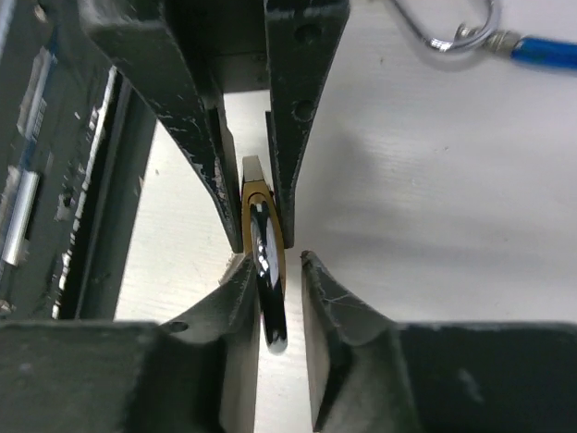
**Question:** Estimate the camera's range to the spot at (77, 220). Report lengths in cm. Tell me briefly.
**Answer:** From where the picture was taken, the spot at (77, 220) is about 25.7 centimeters away.

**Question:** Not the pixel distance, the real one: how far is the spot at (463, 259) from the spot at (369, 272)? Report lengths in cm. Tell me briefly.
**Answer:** Taking depth into account, the spot at (463, 259) and the spot at (369, 272) are 5.0 centimeters apart.

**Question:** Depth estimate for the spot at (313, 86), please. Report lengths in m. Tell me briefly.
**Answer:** The spot at (313, 86) has a depth from the camera of 0.113 meters.

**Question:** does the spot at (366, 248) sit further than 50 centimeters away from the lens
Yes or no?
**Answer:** No

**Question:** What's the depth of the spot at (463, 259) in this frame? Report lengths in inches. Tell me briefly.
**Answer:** Seen from the camera, the spot at (463, 259) lies at a depth of 7.6 inches.

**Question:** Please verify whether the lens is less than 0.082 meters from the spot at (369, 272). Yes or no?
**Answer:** No

